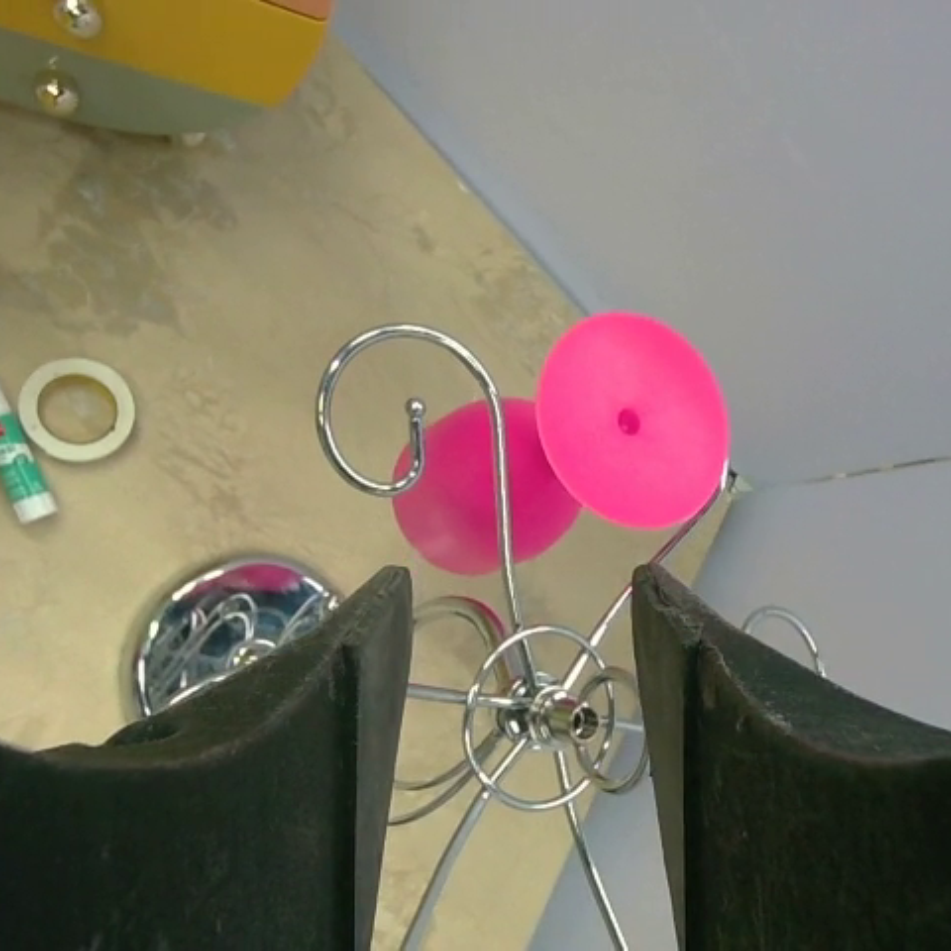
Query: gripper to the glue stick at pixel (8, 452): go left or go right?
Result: left
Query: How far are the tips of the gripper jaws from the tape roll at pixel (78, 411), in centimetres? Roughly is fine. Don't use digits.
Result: forty-one centimetres
